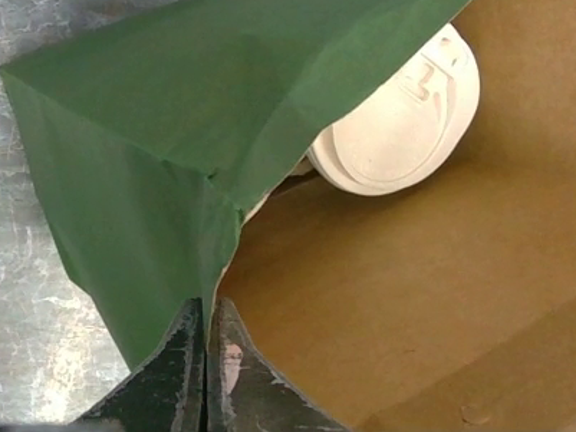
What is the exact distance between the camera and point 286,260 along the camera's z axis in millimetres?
296

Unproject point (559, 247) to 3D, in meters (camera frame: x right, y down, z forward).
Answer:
(0.107, 0.013, 0.261)

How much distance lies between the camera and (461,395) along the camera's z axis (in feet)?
0.682

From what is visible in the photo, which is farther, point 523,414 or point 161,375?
point 523,414

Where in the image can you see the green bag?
(157,105)

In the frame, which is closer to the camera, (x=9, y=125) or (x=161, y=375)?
(x=161, y=375)

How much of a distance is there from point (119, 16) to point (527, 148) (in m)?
0.221

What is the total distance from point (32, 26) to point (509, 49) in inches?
9.25

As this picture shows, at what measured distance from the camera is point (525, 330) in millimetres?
229

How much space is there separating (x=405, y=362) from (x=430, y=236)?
3.13 inches

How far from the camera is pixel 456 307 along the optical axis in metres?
0.247

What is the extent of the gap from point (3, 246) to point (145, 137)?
0.746ft

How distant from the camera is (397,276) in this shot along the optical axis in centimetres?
27.2

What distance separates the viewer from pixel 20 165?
33.1 cm

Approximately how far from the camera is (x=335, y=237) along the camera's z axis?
1.004ft

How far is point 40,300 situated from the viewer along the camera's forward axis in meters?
0.354

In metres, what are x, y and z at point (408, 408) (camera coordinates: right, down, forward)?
(0.038, 0.063, 0.205)

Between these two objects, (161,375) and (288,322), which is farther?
(288,322)
